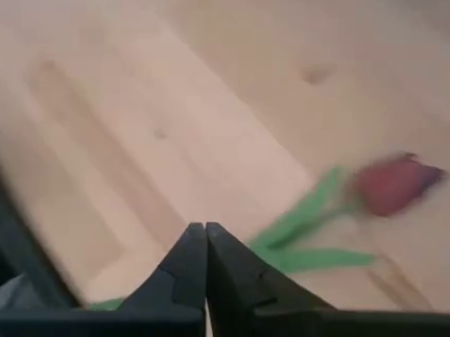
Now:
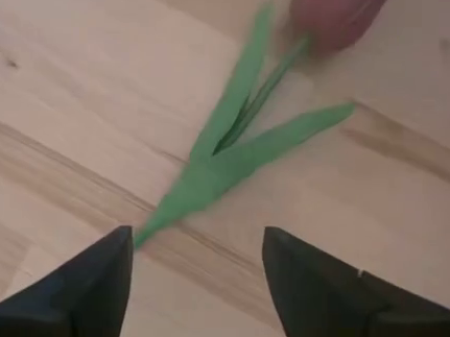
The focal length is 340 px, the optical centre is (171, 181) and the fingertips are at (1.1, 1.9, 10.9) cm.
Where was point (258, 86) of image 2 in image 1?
[316, 215]
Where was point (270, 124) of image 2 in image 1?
[315, 245]
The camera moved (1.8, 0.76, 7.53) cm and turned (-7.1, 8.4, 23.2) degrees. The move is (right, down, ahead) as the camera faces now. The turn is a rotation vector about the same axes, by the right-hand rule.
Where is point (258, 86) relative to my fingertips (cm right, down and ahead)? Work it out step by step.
In image 1: (316, 215)
Lens distortion: small
Without the rotation = (316, 215) rotated by (7.1, -8.4, -23.2) degrees = (255, 126)
Shift in y = 126 − 86 = 40 px
Pixels from centre = 126 − 181 = -55 px
Depth = (focal length × move down − pixels from centre × move ahead) / shift = (340 × 0.76 − (-55) × 7.53) / 40 = (258.4 − (-414.15)) / 40 = 672.55 / 40 = 16.8 cm
Right of the camera = (x − centre x) × depth / focal length = (258 − 171) × 16.8 / 340 = 4.3 cm
Down from the camera = (y − centre y) × depth / focal length = (86 − 181) × 16.8 / 340 = -4.7 cm
From the fingertips = (right, down, depth) − fingertips = (4.3, -4.7, 16.8) − (1.1, 1.9, 10.9) = (3.2, -6.6, 5.9) cm
If I closed now, would that point be between the fingertips? no
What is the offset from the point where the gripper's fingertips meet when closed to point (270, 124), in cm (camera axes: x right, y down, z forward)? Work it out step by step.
In image 1: (315, 245)
Lens distortion: small
Without the rotation = (315, 245) rotated by (7.1, -8.4, -23.2) degrees = (264, 153)
Shift in y = 153 − 124 = 29 px
Pixels from centre = 153 − 181 = -28 px
Depth = (focal length × move down − pixels from centre × move ahead) / shift = (340 × 0.76 − (-28) × 7.53) / 29 = (258.4 − (-210.84)) / 29 = 469.24 / 29 = 16.2 cm
Right of the camera = (x − centre x) × depth / focal length = (270 − 171) × 16.2 / 340 = 4.7 cm
Down from the camera = (y − centre y) × depth / focal length = (124 − 181) × 16.2 / 340 = -2.7 cm
From the fingertips = (right, down, depth) − fingertips = (4.7, -2.7, 16.2) − (1.1, 1.9, 10.9) = (3.6, -4.6, 5.3) cm
If I closed now, would that point be between the fingertips? no
